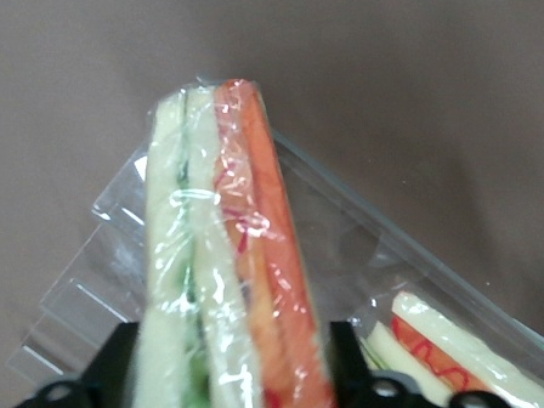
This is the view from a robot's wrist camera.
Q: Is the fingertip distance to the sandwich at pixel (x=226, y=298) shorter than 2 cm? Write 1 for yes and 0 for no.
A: 0
